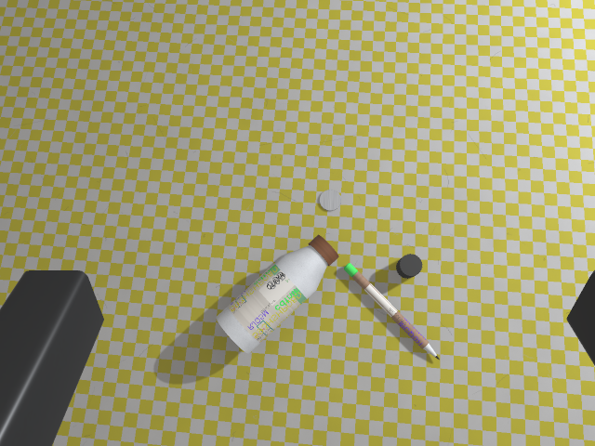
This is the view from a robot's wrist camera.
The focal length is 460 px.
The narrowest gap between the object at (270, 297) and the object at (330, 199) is 0.036 metres.
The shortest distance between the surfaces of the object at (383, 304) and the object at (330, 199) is 0.058 metres.
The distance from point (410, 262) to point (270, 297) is 0.140 metres.
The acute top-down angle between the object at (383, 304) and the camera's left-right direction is 46 degrees.
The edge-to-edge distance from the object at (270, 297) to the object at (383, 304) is 0.014 metres.
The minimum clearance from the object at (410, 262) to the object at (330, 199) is 0.082 metres.
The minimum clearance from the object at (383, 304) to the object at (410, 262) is 0.027 metres.
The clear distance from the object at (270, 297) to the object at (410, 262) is 0.059 metres.
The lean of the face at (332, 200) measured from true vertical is 90 degrees.
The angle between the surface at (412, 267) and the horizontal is 0 degrees.
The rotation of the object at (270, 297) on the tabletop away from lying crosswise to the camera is 43 degrees.
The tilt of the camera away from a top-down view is 13 degrees.
